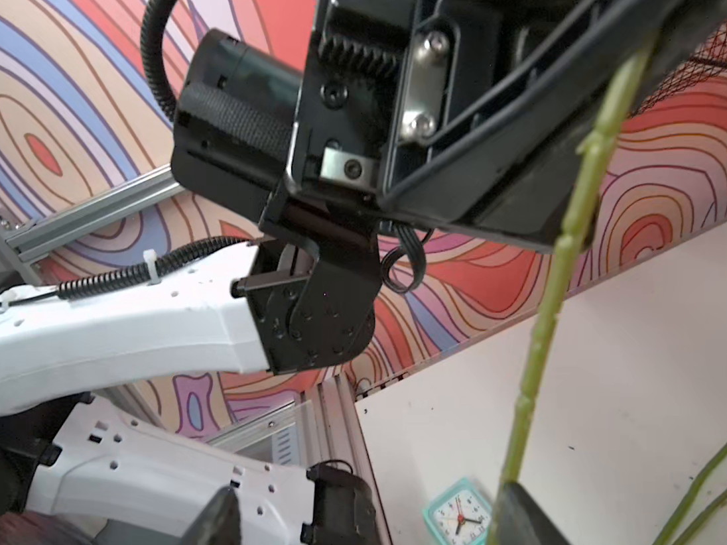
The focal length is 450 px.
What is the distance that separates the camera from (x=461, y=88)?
116 mm

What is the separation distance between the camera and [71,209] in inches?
20.53

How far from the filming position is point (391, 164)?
12.5cm

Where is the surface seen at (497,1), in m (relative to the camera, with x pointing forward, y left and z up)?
(0.111, -0.034, 0.065)

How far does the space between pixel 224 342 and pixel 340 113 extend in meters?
0.144

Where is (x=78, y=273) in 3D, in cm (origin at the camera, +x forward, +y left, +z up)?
(57.2, 36.7, 0.0)

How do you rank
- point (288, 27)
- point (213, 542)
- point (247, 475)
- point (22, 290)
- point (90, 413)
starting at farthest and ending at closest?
1. point (288, 27)
2. point (247, 475)
3. point (90, 413)
4. point (22, 290)
5. point (213, 542)

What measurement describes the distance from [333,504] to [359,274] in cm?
24.7

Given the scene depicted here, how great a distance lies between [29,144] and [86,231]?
10.7 centimetres

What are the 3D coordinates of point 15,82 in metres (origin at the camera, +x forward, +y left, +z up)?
(0.472, 0.376, 0.194)

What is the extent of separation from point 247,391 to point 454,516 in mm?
367

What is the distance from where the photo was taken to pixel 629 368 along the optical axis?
54.7 cm

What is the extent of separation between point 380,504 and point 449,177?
19.42 inches

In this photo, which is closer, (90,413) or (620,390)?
(90,413)

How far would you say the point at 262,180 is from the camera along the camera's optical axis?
185 millimetres

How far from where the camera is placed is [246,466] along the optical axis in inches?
14.43

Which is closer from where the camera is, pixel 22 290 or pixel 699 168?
pixel 22 290

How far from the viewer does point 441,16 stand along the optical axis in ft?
0.386

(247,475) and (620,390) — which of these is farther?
(620,390)

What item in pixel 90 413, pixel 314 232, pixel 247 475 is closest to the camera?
pixel 314 232

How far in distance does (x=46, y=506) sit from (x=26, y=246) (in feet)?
1.089

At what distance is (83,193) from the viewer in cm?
53.3

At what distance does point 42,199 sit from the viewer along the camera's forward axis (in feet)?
1.728
